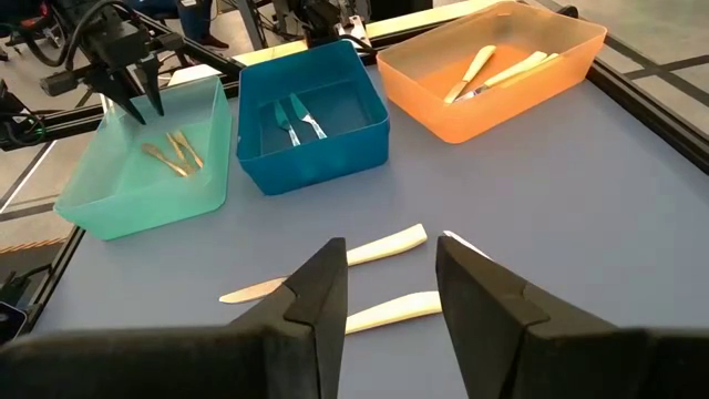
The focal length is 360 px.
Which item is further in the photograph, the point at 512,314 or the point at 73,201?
the point at 73,201

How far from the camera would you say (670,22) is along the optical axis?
7.243 ft

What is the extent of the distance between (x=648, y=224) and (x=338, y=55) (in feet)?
1.528

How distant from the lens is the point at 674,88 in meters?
1.783

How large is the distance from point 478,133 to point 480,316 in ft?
1.384

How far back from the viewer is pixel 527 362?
58 mm

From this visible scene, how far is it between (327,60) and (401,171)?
25.8cm

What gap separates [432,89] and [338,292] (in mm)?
520

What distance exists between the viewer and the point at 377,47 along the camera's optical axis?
68.4 cm

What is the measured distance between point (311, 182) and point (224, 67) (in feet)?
1.120

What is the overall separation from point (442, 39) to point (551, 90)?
18.7 centimetres

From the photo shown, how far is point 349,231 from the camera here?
0.394 meters

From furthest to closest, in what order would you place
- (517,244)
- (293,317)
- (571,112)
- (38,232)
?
(38,232) > (571,112) > (517,244) > (293,317)

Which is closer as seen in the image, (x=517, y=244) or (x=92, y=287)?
(x=517, y=244)

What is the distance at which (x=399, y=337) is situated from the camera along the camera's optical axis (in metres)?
0.303

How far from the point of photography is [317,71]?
0.594m

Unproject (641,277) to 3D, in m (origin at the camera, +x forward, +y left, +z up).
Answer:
(0.299, -0.241, -0.065)

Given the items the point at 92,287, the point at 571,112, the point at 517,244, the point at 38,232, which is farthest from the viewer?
the point at 38,232

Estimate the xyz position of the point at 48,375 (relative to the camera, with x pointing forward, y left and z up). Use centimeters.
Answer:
(3.7, 3.1, -1.8)

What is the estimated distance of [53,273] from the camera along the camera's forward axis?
0.435 meters

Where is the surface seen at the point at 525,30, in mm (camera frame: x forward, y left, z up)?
(570, -274, 270)

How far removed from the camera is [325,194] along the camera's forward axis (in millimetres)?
440

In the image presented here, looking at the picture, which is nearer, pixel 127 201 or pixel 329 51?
pixel 127 201
